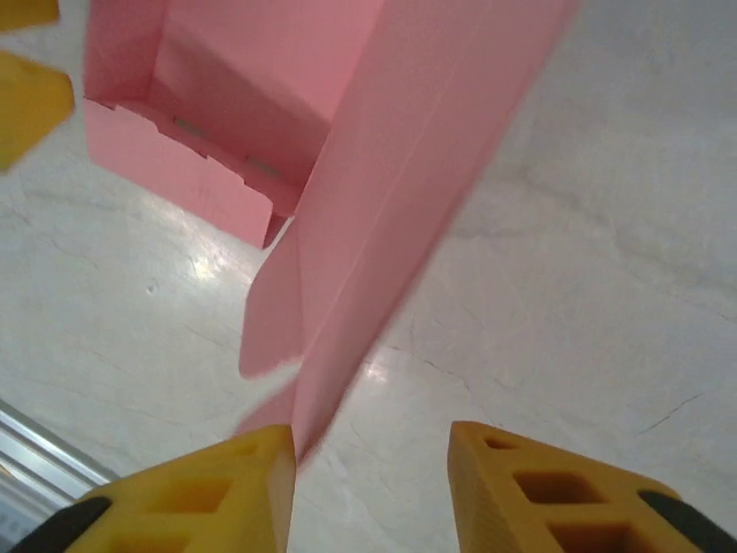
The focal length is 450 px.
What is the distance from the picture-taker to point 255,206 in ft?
0.697

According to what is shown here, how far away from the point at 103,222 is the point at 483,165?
0.747 ft

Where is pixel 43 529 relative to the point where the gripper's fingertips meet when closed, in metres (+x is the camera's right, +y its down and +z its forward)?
(-0.043, -0.003, -0.035)

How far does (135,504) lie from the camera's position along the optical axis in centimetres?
6.3

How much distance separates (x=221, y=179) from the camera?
21.1 centimetres

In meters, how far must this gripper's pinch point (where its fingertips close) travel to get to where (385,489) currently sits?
0.256

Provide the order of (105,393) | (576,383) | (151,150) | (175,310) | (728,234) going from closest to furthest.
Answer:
(151,150), (728,234), (576,383), (175,310), (105,393)

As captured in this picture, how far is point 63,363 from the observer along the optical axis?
320 mm

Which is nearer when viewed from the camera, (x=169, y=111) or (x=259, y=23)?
(x=259, y=23)

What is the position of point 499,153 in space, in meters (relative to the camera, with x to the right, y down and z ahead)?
(0.070, -0.064, 0.232)

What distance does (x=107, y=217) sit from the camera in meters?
0.275

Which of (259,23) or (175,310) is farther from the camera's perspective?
(175,310)

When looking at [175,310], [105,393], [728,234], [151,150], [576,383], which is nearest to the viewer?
[151,150]

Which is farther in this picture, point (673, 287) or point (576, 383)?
point (576, 383)

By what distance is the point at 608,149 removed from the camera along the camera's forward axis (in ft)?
0.736

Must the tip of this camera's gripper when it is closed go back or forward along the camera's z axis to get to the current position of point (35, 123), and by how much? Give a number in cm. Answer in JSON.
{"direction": "forward", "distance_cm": 6.0}

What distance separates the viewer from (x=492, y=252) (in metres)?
0.251

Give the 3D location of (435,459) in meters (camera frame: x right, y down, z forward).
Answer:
(0.049, 0.122, 0.305)

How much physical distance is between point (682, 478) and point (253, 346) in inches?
11.23

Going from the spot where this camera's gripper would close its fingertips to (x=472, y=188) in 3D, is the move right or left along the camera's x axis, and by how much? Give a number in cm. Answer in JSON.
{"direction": "right", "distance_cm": 5.7}

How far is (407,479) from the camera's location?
0.315 meters

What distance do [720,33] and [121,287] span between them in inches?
13.73

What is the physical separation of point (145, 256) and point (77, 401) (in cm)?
13.8

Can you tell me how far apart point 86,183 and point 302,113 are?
0.141 m

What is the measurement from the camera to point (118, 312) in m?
0.299

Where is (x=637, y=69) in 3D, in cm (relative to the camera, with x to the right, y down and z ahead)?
(12.9, -9.8, 21.1)

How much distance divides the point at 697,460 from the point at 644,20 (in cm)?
25.5
